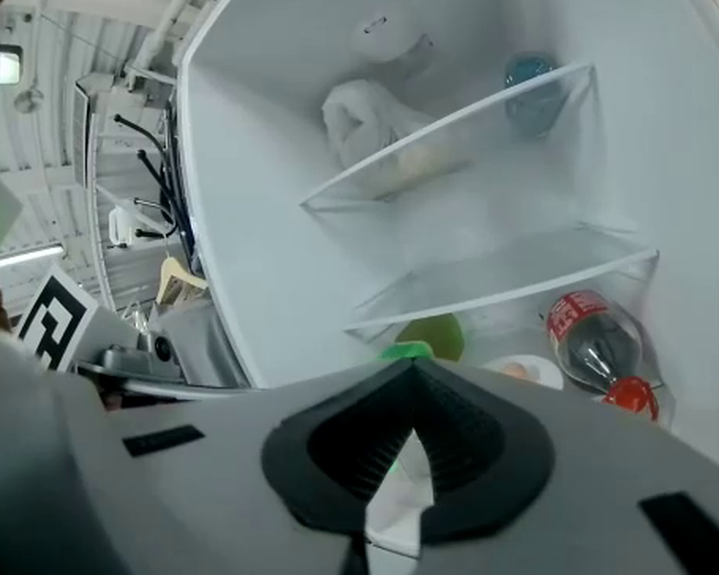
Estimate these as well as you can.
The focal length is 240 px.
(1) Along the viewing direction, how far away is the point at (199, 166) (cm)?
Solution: 23.6 cm
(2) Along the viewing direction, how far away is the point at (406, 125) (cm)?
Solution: 35.3 cm
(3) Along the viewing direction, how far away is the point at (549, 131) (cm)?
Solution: 27.1 cm
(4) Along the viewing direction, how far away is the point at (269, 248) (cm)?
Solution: 29.8 cm
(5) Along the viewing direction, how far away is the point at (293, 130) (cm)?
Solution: 34.1 cm
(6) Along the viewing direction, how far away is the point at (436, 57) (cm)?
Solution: 28.2 cm
